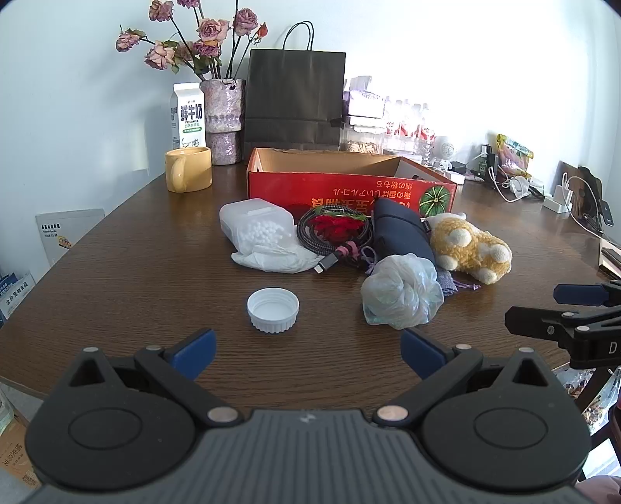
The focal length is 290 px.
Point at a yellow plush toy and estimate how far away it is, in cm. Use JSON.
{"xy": [460, 245], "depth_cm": 28.6}
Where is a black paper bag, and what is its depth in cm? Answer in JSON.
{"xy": [294, 90], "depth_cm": 66.9}
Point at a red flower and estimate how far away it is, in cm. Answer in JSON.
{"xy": [335, 230], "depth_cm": 32.1}
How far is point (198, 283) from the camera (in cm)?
27.4
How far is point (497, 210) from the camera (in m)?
0.578
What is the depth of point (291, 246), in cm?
32.3
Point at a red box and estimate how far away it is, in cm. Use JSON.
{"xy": [296, 181], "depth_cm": 38.5}
